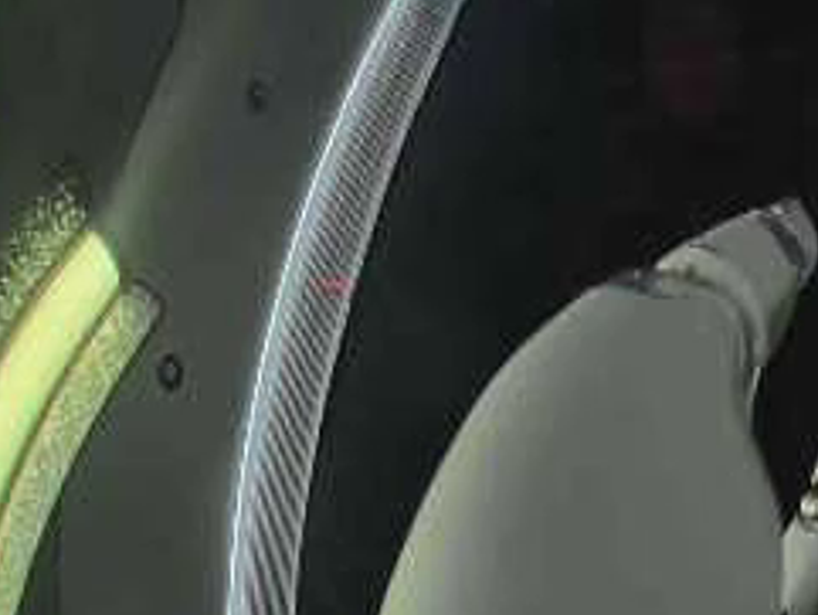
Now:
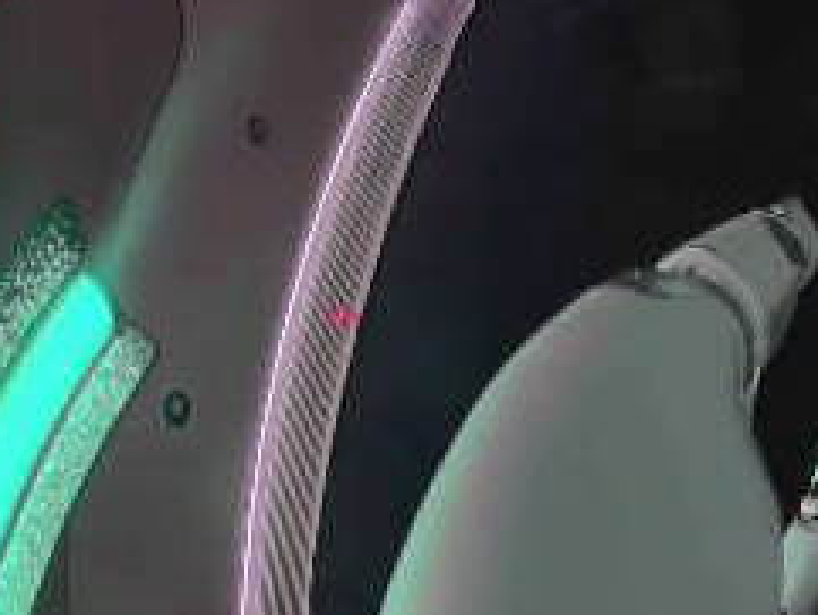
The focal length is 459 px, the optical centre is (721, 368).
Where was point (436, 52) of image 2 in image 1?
[434, 23]
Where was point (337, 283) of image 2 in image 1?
[333, 251]
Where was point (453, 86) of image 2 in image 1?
[452, 59]
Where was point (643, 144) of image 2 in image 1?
[641, 126]
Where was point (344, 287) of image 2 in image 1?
[339, 255]
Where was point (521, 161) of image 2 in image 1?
[519, 137]
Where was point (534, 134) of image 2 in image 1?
[533, 110]
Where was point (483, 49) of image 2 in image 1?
[483, 23]
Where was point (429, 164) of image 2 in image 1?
[426, 136]
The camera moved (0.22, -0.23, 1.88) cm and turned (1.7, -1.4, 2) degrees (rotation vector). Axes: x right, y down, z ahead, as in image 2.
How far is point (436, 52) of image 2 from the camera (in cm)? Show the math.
In image 1: (434, 23)
Lens distortion: too large to triangulate
Estimated depth: about 137.9 cm
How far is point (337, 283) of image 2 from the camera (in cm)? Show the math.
In image 1: (333, 251)
Lens distortion: too large to triangulate
Estimated depth: about 119.6 cm
